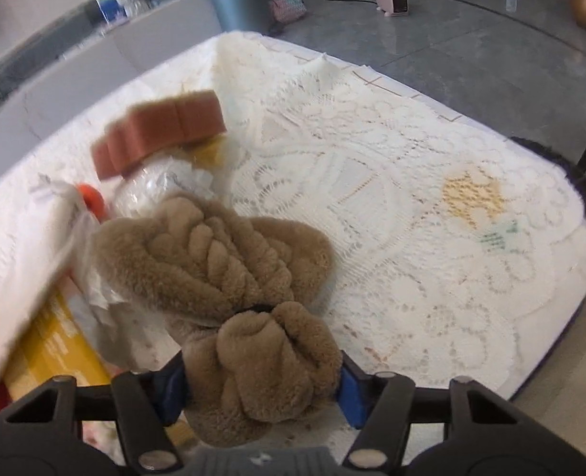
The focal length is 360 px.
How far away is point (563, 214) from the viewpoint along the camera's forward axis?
200mm

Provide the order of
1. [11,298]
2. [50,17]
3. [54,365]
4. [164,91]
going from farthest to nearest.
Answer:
[50,17] → [164,91] → [11,298] → [54,365]

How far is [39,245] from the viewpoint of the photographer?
168 millimetres

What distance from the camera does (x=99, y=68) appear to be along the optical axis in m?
1.225

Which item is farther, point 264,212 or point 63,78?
point 63,78

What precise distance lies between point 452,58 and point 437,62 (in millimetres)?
78

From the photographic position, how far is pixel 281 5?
1.380 metres

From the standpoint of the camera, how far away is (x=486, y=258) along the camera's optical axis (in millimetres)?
192

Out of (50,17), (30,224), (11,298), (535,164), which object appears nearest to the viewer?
(11,298)

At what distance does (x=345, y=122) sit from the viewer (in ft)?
0.936

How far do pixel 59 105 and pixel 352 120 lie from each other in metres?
1.452

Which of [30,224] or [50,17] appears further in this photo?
[50,17]

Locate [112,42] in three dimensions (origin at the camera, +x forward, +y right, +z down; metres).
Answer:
(1.191, -0.720, -0.838)

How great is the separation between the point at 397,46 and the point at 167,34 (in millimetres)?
944

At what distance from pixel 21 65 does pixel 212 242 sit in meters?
1.756

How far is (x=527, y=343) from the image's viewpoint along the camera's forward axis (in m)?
0.158

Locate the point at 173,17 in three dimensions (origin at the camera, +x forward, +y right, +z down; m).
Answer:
(1.270, -0.488, -0.967)

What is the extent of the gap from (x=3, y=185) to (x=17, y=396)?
380 mm

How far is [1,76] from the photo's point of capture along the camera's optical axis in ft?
3.622

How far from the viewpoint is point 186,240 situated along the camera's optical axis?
0.484 feet

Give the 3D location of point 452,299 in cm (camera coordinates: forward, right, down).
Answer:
(18.1, 8.8, 3.2)

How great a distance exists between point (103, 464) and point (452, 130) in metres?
0.300

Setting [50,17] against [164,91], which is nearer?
[164,91]
